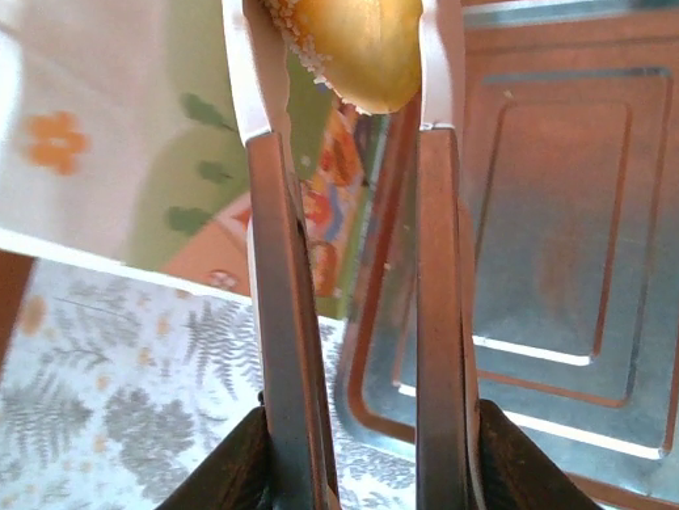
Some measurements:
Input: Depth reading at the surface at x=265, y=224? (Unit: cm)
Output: Approximately 8.9 centimeters
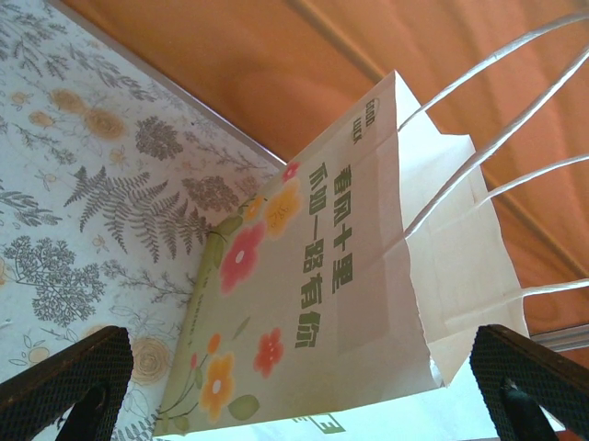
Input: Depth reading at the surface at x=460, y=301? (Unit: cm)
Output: Approximately 23.1 centimeters
